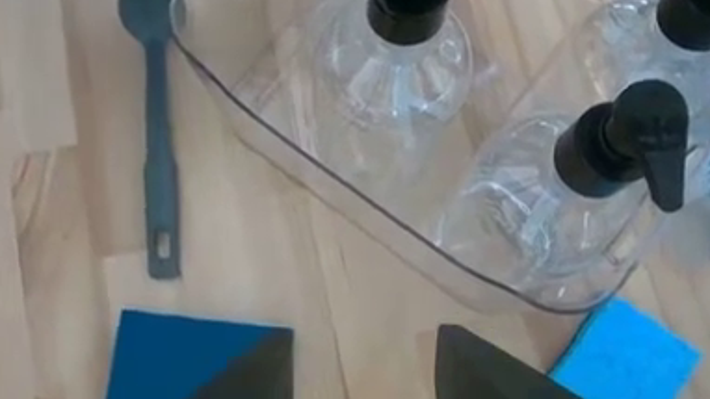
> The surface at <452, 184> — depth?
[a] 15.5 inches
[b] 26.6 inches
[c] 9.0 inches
a
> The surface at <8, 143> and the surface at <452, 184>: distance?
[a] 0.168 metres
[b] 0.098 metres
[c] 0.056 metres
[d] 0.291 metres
d
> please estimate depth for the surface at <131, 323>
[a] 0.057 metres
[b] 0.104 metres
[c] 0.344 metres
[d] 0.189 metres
c
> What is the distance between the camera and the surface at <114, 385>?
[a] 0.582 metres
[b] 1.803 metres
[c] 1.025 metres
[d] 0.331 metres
d
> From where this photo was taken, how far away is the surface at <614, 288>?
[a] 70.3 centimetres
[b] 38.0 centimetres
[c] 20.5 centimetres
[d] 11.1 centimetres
b
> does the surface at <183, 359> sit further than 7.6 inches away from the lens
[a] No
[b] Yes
b
